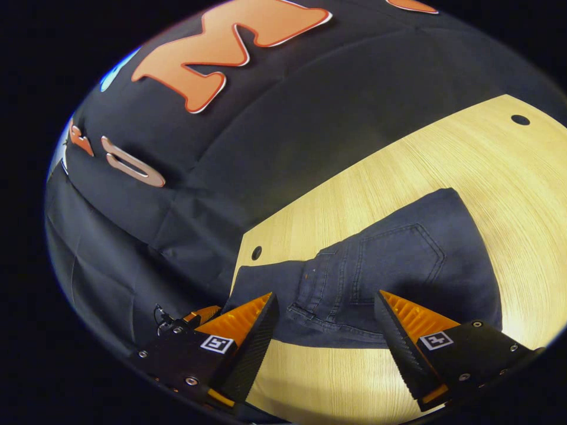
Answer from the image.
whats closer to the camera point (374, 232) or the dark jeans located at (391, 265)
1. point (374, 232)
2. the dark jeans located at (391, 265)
2. the dark jeans located at (391, 265)
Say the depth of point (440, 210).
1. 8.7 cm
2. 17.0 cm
2. 17.0 cm
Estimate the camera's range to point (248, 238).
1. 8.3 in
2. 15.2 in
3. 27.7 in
3. 27.7 in
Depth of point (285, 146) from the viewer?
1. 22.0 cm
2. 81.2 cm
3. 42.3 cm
3. 42.3 cm
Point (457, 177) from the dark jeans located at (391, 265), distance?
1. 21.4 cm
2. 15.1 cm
1. 21.4 cm
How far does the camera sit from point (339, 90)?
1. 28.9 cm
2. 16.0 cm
1. 28.9 cm
